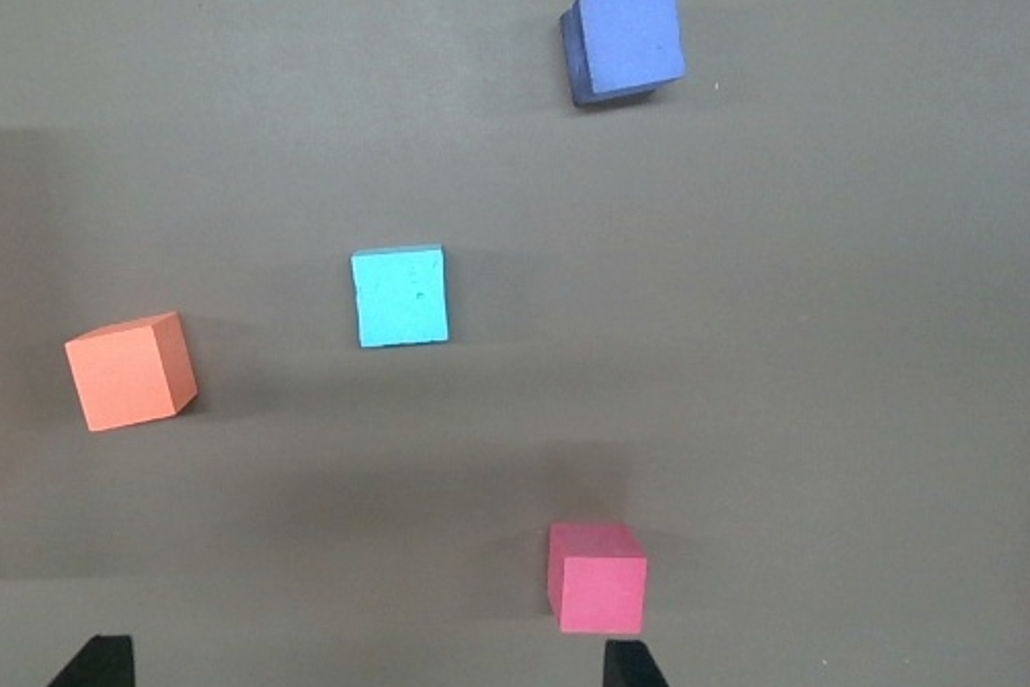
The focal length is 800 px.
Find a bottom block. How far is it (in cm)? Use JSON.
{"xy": [596, 558], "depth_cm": 55.4}
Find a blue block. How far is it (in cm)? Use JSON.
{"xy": [618, 31], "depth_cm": 48.0}
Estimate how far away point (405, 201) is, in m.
0.559
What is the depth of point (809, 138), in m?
0.554
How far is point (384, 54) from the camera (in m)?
0.538
